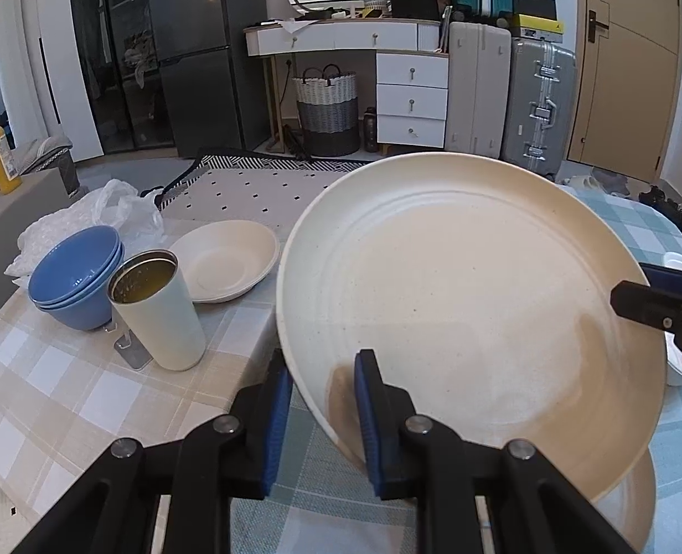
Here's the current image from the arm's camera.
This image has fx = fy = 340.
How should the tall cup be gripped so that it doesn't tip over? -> Firmly around the middle, kept upright
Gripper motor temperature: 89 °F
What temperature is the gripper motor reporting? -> 89 °F
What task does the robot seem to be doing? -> Picking up or stacking dishes
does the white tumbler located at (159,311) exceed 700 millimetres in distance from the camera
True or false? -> false
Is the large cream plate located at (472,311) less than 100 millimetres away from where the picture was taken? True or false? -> false
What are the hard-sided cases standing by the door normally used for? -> They are used for carrying clothes and belongings when travelling.
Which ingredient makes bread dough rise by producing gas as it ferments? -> Yeast
